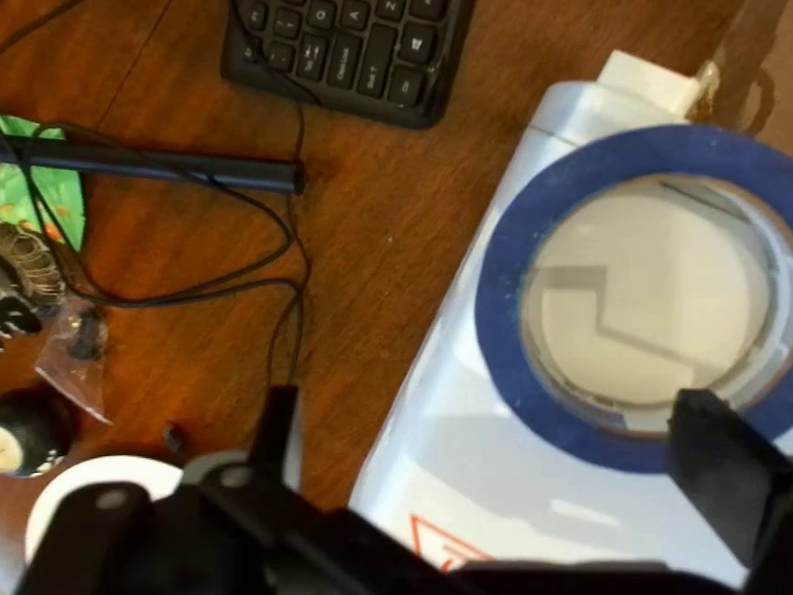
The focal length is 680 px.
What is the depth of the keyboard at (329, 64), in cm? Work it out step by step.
Actual span ≈ 14.1 cm
Edge pixels: (221, 64), (457, 64)
Span in the image = 457 - 221 = 236 px
Depth = focal length · actual span / span in the image = 680 · 14.1 / 236 = 40.6 cm
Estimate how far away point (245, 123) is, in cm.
44.2
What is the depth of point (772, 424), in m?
0.210
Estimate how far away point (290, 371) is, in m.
0.492
